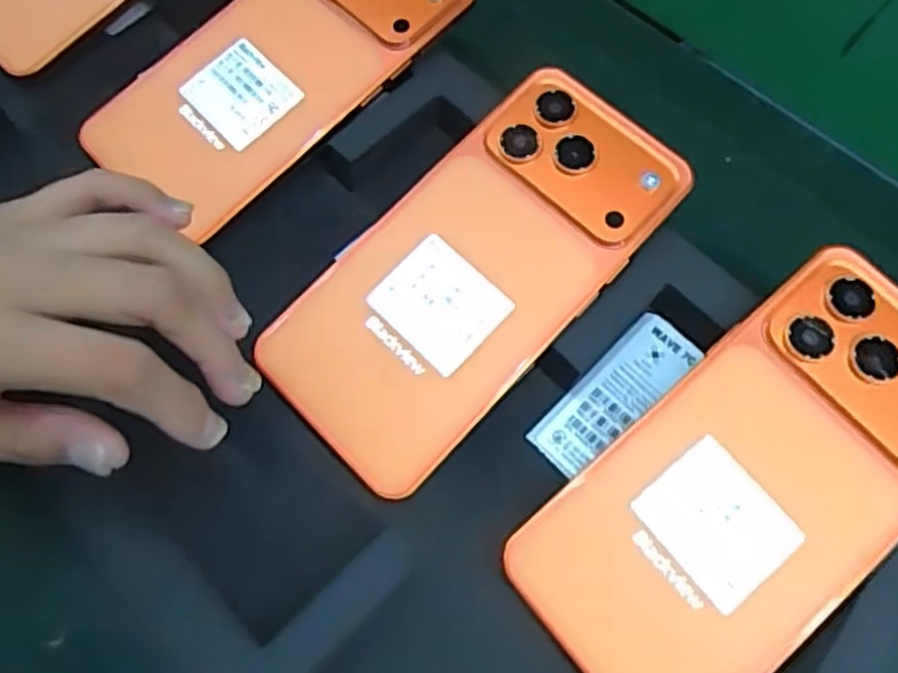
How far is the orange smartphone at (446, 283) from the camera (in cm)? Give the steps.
Edges: (623, 114), (315, 433)
Real size across the view ~ 15.9 cm
Size in pixels = sqrt((623 - 315)**2 + (433 - 114)**2) = 443 px
Focal length ~ 760 px
Depth = focal length * real size / size in pixels = 760 * 15.9 / 443 = 27.3 cm
